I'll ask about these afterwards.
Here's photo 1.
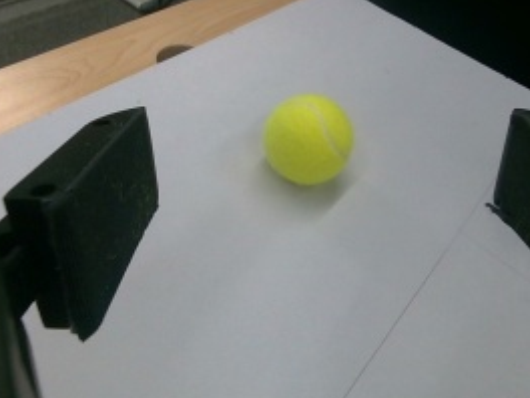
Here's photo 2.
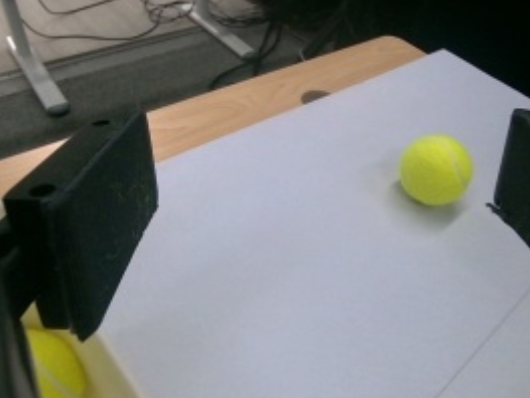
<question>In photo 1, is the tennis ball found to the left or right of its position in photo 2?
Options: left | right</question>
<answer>left</answer>
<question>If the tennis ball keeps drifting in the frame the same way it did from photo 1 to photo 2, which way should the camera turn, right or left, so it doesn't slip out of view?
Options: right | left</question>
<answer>right</answer>
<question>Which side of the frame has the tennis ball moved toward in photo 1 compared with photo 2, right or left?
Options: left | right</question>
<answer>left</answer>
